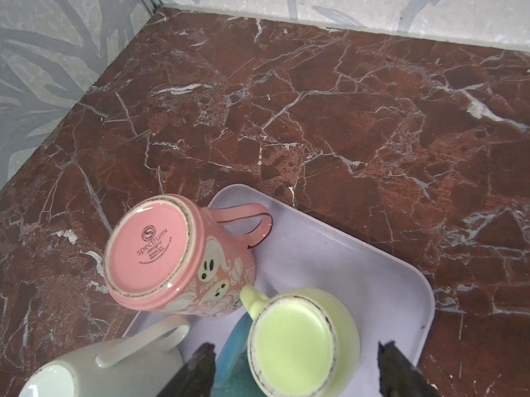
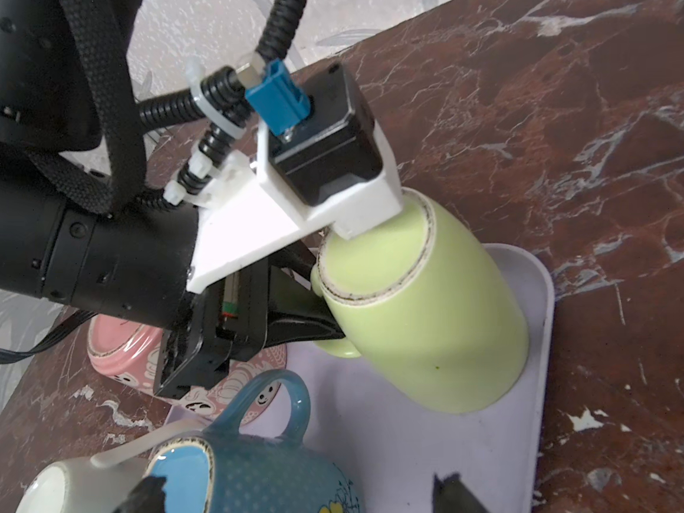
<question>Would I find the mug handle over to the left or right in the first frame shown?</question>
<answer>left</answer>
